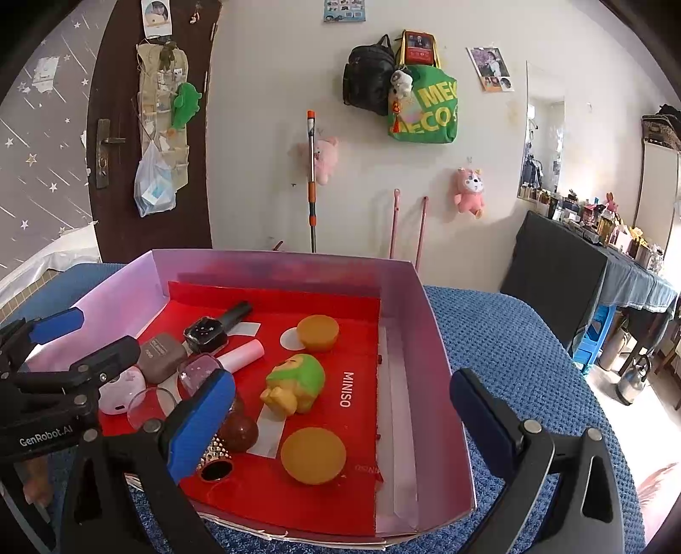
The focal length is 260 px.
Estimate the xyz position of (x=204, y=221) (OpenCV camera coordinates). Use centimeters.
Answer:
(-78.5, -42.8, 131.9)

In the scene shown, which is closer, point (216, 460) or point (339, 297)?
point (216, 460)

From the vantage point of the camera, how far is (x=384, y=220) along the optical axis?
127.7 centimetres

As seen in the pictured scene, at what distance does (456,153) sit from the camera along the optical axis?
3.478ft

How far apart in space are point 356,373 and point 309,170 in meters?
1.086

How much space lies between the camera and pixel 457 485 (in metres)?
0.078

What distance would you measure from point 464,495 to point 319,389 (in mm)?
114

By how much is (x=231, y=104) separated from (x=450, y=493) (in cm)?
156.7

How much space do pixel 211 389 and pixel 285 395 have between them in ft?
0.239

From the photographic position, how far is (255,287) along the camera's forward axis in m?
0.266

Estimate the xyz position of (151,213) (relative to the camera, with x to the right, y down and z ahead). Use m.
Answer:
(-0.743, -0.322, 0.787)

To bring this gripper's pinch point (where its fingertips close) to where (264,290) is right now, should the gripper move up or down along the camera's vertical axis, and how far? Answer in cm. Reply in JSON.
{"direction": "up", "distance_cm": 4.2}

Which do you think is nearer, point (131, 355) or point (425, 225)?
point (131, 355)

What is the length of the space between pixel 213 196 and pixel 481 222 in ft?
4.898

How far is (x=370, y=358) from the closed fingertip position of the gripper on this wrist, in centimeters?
9.4

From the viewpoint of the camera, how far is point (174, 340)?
0.663ft

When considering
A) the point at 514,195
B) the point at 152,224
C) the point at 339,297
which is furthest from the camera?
the point at 514,195

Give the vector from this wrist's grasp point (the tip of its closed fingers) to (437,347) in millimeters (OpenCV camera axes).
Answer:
(56, -6, 16)

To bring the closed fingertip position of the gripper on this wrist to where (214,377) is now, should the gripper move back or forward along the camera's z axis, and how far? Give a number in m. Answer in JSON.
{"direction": "back", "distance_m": 0.035}

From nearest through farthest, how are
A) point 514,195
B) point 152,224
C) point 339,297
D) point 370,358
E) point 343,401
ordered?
point 343,401
point 370,358
point 339,297
point 152,224
point 514,195

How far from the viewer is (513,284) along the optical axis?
4.169 feet

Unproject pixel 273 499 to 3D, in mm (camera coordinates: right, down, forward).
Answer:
(-39, 118, 114)

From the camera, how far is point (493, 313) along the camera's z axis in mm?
299

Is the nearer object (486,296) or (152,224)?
(486,296)

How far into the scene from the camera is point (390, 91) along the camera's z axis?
2.718 feet

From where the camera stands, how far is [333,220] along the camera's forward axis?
1.305m

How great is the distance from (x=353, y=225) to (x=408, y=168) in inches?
16.11
